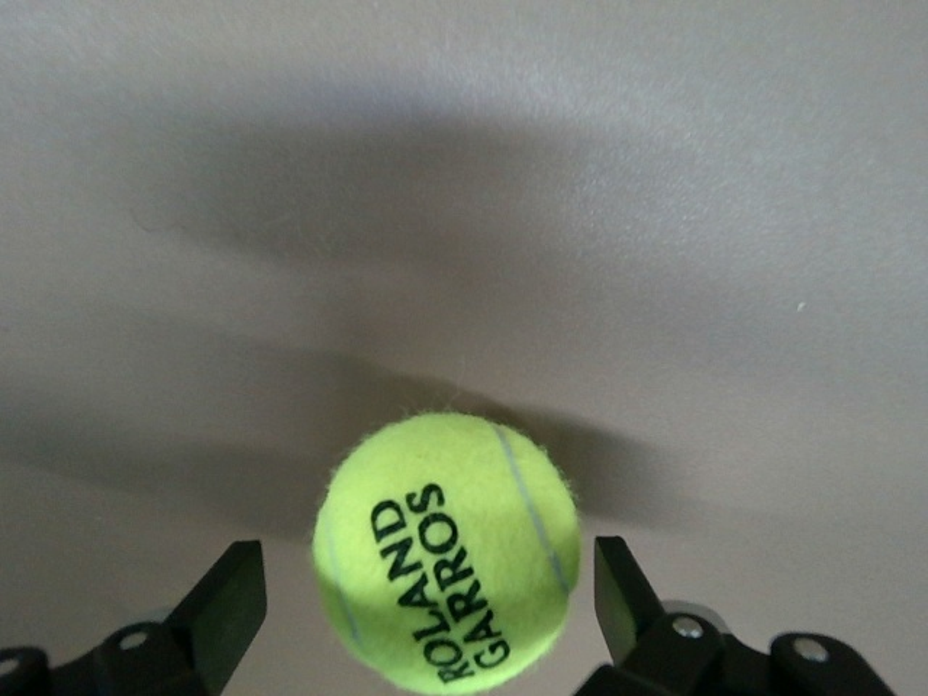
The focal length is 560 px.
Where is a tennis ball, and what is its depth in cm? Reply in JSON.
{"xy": [447, 553], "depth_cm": 11.4}
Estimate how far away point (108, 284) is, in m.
0.158
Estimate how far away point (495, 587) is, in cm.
11.5
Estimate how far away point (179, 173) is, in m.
0.149
